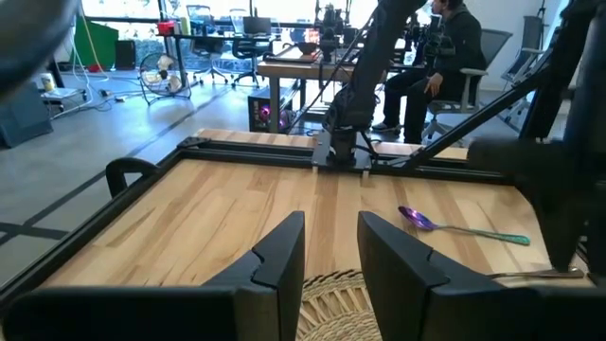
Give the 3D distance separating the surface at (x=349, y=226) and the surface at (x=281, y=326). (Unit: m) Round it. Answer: Straight line: 0.45 metres.
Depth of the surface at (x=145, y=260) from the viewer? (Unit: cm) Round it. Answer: It's roughly 43 centimetres from the lens.
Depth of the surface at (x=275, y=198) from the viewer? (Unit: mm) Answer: Its depth is about 574 millimetres.
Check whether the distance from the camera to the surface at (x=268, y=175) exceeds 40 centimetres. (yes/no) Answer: yes
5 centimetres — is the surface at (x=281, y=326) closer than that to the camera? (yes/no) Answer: no
